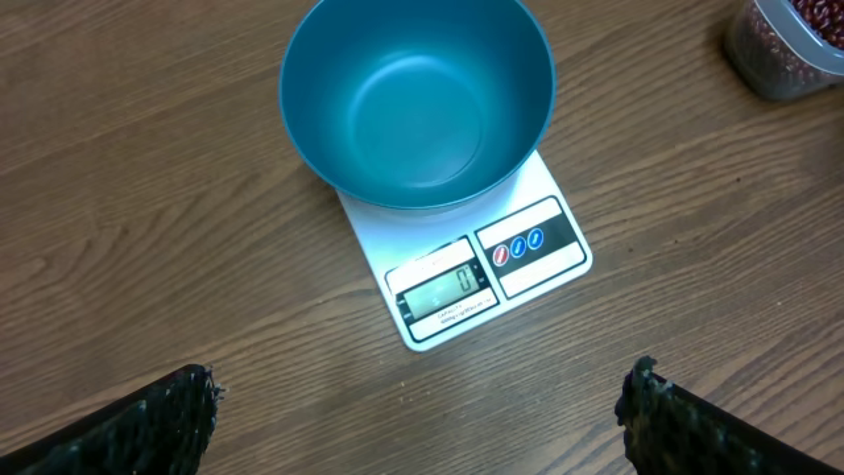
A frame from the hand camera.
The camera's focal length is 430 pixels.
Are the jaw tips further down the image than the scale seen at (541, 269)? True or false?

True.

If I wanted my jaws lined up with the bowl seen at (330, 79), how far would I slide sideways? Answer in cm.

6.5 centimetres to the left to line up with the bowl seen at (330, 79).

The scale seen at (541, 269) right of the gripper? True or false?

True

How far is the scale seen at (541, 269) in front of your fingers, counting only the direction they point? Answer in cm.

Approximately 20.1 centimetres.

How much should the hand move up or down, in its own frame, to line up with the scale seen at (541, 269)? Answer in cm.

In the tool frame, the vertical correction needed to align with the scale seen at (541, 269) is 8.6 centimetres down.

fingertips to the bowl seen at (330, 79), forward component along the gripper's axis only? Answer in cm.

I'd say 24.7 centimetres.

